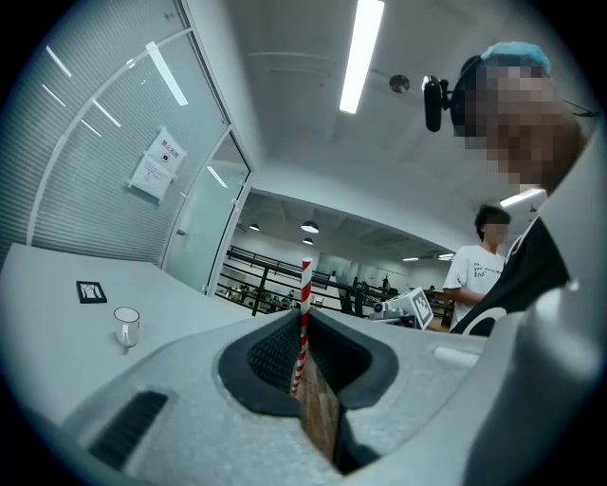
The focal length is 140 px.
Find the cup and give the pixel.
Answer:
(126,327)

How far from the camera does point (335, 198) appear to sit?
7.549 feet

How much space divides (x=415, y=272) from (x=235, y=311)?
6109 mm

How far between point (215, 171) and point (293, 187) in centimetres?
124.1

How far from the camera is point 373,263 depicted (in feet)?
15.575

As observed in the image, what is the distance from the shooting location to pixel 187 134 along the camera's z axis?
85.3cm

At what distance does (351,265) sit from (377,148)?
11.962 ft

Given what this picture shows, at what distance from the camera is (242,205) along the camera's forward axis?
7.392ft

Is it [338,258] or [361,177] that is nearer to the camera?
[361,177]

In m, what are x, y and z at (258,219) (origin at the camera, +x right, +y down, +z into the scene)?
(-1.650, -0.776, 5.028)

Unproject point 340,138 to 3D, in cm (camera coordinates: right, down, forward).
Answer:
(70.8, -203.0, 242.4)

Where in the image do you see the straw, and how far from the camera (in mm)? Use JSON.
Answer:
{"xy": [304, 308], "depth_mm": 99}

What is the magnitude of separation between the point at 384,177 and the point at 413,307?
2915 millimetres

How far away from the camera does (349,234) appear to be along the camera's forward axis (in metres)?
4.962

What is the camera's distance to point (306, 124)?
221.8 cm

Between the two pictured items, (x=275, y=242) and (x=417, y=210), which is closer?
(x=417, y=210)

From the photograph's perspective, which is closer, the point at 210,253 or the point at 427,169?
the point at 210,253

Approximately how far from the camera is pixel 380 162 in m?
2.454

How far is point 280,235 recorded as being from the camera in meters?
4.872
